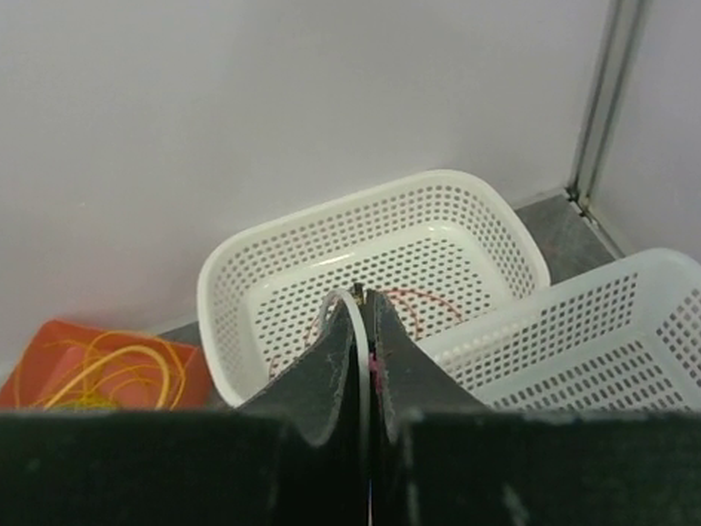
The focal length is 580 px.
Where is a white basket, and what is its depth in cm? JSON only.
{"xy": [437, 234], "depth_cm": 75.0}
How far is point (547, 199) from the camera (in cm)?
80.2
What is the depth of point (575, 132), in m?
0.753
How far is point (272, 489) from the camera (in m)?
0.036
